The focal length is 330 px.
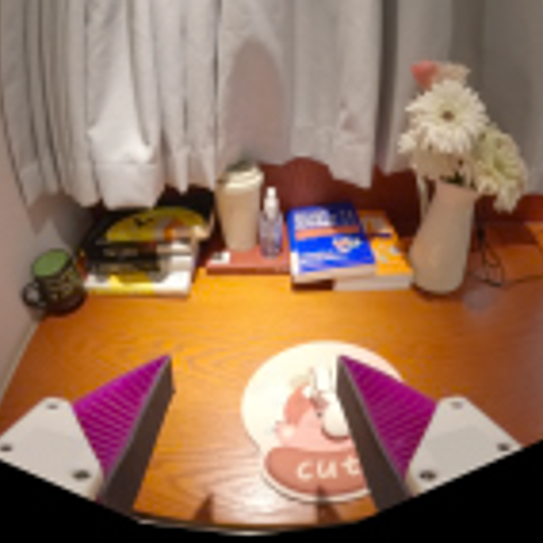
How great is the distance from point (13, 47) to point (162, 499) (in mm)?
701

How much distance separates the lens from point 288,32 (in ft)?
1.451

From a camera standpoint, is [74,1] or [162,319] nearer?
[74,1]

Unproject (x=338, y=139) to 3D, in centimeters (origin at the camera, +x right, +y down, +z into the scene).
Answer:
(11.0, -20.8, 50.0)

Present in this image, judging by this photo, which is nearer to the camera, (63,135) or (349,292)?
(63,135)

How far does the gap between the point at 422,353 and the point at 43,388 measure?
23.65 inches

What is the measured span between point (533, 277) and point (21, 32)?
1.138 metres

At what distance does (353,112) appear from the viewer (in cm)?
44.7

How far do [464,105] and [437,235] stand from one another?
0.784ft

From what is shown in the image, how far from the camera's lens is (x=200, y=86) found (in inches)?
16.02

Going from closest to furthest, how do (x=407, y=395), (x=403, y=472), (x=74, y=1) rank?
(x=403, y=472) → (x=407, y=395) → (x=74, y=1)

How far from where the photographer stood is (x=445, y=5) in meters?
0.365

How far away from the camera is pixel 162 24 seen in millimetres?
335

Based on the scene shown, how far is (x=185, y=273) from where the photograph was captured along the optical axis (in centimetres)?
59.2

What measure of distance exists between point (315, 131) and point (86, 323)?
1.815ft

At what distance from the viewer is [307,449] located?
0.370m

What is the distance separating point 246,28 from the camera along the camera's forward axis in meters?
0.370

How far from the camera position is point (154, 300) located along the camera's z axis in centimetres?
58.4

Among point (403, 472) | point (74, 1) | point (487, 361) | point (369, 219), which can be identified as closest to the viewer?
point (403, 472)

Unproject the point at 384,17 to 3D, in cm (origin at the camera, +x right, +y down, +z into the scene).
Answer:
(20.1, -41.6, 41.5)

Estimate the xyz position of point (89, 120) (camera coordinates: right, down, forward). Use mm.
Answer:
(-262, -213, 396)

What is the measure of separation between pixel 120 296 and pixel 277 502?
1.497 feet
